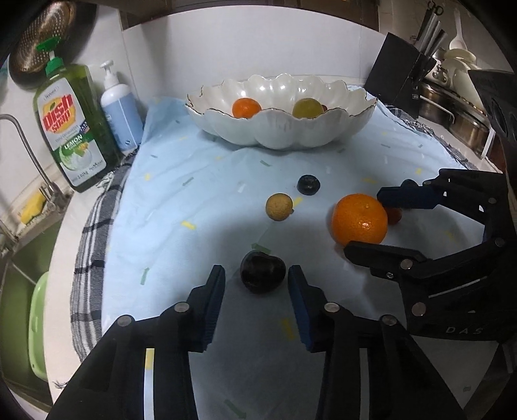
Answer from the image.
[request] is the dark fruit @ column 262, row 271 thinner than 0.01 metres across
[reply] No.
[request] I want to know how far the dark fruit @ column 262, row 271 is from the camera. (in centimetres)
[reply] 11.8 centimetres.
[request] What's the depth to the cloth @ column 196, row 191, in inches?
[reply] 7.8 inches.
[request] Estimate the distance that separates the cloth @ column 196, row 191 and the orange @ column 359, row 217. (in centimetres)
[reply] 15.4 centimetres.
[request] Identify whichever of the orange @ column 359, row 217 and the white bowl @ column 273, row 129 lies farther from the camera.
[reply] The white bowl.
